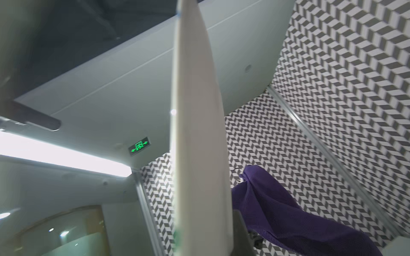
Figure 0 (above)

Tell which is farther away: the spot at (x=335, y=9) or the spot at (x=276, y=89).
the spot at (x=276, y=89)
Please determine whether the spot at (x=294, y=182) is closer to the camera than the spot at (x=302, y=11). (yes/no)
no
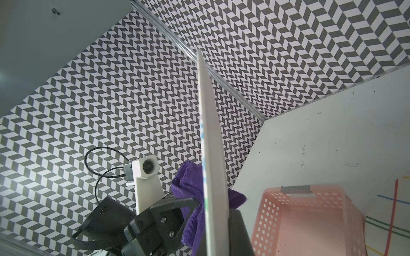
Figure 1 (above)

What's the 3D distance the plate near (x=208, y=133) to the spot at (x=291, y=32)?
54.4 cm
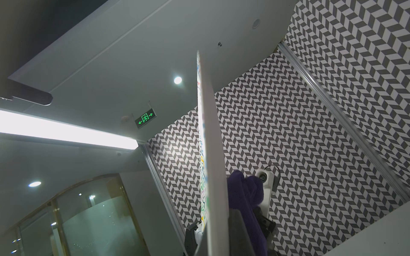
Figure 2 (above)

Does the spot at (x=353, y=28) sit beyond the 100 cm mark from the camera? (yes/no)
no
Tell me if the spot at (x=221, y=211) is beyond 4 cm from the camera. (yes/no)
yes
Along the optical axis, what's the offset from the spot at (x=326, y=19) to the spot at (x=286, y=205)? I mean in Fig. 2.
15.6 cm
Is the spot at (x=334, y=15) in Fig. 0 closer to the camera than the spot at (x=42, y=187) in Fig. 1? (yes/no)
yes
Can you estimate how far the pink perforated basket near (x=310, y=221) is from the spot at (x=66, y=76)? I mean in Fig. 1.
97.5 cm
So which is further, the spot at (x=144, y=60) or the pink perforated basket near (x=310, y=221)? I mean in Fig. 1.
the spot at (x=144, y=60)
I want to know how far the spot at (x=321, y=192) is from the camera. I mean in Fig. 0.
69.6 cm
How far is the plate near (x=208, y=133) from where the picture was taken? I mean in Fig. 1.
7.2 cm
